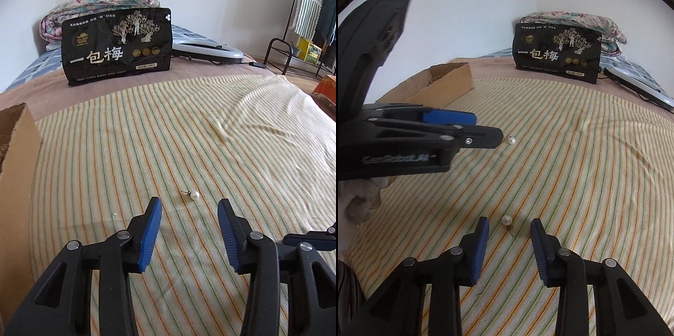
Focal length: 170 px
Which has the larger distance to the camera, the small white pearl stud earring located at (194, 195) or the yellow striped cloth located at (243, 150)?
the yellow striped cloth
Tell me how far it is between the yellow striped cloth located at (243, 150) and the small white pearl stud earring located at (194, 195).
about 9.1 centimetres
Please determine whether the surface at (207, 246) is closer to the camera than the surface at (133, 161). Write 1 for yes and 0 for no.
1
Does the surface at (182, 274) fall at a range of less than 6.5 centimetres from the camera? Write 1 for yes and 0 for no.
0
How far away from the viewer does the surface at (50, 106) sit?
about 25.1 centimetres
